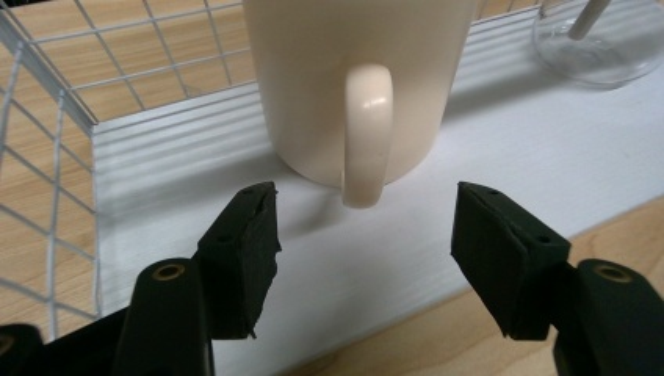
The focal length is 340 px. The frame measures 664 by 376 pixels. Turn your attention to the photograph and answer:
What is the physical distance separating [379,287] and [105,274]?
0.112 m

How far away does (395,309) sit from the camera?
131 mm

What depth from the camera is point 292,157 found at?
15.1 cm

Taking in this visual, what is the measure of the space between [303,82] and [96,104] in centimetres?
17.4

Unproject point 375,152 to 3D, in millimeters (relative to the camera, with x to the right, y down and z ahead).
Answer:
(11, -9, 89)

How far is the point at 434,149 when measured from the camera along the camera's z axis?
172 mm

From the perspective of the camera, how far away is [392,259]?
14.2 centimetres

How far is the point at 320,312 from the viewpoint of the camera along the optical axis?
0.131m

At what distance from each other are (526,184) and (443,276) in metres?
0.065

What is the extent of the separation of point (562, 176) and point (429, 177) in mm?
66

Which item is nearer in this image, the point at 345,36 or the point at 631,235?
the point at 345,36

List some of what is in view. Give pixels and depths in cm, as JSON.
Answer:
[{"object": "cream mug", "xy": [356, 86], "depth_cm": 8.4}]

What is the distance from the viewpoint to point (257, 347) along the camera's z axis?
0.408 ft

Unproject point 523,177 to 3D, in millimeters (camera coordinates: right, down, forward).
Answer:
(93, -5, 164)

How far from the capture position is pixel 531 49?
0.216 m

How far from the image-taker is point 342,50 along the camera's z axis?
0.097 meters

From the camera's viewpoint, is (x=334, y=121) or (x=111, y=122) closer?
(x=334, y=121)

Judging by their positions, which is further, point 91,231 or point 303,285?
point 91,231
